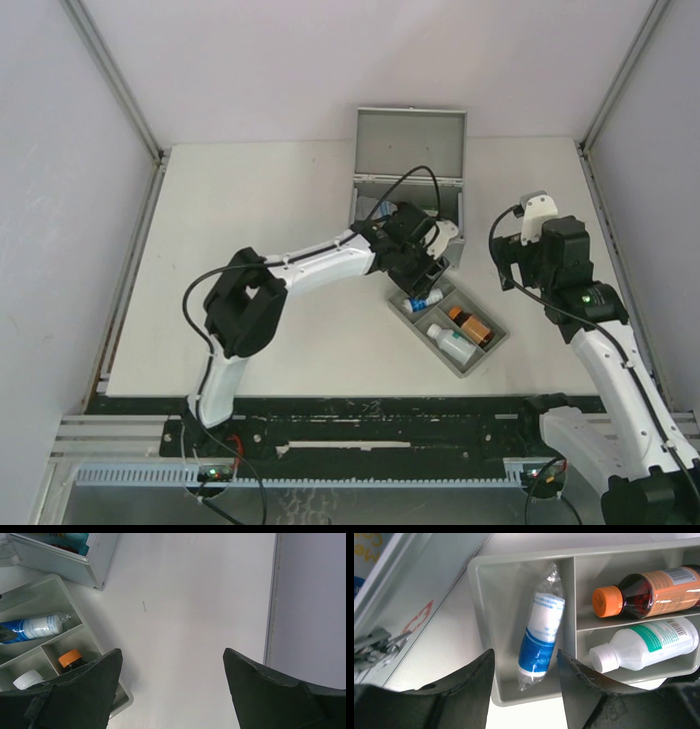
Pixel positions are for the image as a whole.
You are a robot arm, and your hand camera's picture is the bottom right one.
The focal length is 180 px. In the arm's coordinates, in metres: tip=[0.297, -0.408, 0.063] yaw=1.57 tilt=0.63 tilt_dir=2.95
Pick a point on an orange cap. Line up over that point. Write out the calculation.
Orange cap: at (607, 601)
Spot straight below the gripper: (523, 643)
Offset right in the picture ≈ 0.077 m
Offset up in the picture ≈ 0.040 m
Picture right, in the arm's axes = (cos(yaw), sin(yaw)) = (cos(1.57), sin(1.57)) = (0.001, 1.000)
Picture up, in the arm's axes = (-sin(yaw), cos(yaw)) = (-1.000, 0.001)
Move = offset right * picture right + offset up * picture up = 0.077 * (0.001, 1.000) + 0.040 * (-1.000, 0.001) = (-0.040, 0.077) m
New position = tip + move = (0.297, -0.408) + (-0.040, 0.077) = (0.257, -0.331) m
Distance to move = sqrt((-0.040)^2 + 0.077^2) = 0.087 m
Already lined up (within 0.02 m)? 0.087 >= 0.02, so no
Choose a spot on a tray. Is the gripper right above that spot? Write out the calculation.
Tray: at (525, 558)
Spot straight below the gripper: (523, 643)
Offset right in the picture ≈ 0.002 m
Offset up in the picture ≈ 0.076 m
Picture right, in the arm's axes = (cos(yaw), sin(yaw)) = (cos(1.57), sin(1.57)) = (0.001, 1.000)
Picture up, in the arm's axes = (-sin(yaw), cos(yaw)) = (-1.000, 0.001)
Move = offset right * picture right + offset up * picture up = 0.002 * (0.001, 1.000) + 0.076 * (-1.000, 0.001) = (-0.076, 0.002) m
New position = tip + move = (0.297, -0.408) + (-0.076, 0.002) = (0.221, -0.406) m
Distance to move = sqrt((-0.076)^2 + 0.002^2) = 0.076 m
Lined up (within 0.02 m)? 0.076 >= 0.02, so no
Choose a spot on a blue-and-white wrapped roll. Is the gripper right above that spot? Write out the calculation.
Blue-and-white wrapped roll: at (539, 631)
Spot straight below the gripper: (523, 643)
Offset right in the picture ≈ 0.015 m
Offset up in the picture ≈ 0.014 m
Picture right, in the arm's axes = (cos(yaw), sin(yaw)) = (cos(1.57), sin(1.57)) = (0.001, 1.000)
Picture up, in the arm's axes = (-sin(yaw), cos(yaw)) = (-1.000, 0.001)
Move = offset right * picture right + offset up * picture up = 0.015 * (0.001, 1.000) + 0.014 * (-1.000, 0.001) = (-0.014, 0.015) m
New position = tip + move = (0.297, -0.408) + (-0.014, 0.015) = (0.283, -0.393) m
Distance to move = sqrt((-0.014)^2 + 0.015^2) = 0.021 m
Lined up (within 0.02 m)? 0.021 >= 0.02, so no
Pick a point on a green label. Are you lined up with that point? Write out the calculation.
Green label: at (652, 640)
Spot straight below the gripper: (523, 643)
Offset right in the picture ≈ 0.127 m
Offset up in the picture ≈ 0.002 m
Picture right, in the arm's axes = (cos(yaw), sin(yaw)) = (cos(1.57), sin(1.57)) = (0.001, 1.000)
Picture up, in the arm's axes = (-sin(yaw), cos(yaw)) = (-1.000, 0.001)
Move = offset right * picture right + offset up * picture up = 0.127 * (0.001, 1.000) + 0.002 * (-1.000, 0.001) = (-0.002, 0.127) m
New position = tip + move = (0.297, -0.408) + (-0.002, 0.127) = (0.295, -0.281) m
Distance to move = sqrt((-0.002)^2 + 0.127^2) = 0.127 m
Lined up (within 0.02 m)? 0.127 >= 0.02, so no
